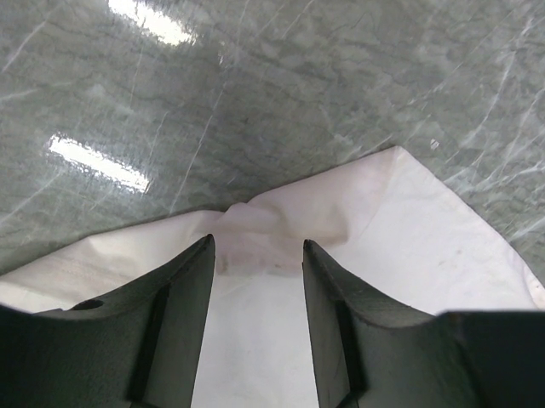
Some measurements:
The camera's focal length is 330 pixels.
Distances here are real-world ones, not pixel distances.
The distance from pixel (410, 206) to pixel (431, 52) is 10.1 centimeters.
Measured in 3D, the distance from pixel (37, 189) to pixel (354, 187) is 18.4 centimeters.
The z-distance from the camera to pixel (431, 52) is 19.8 centimeters.
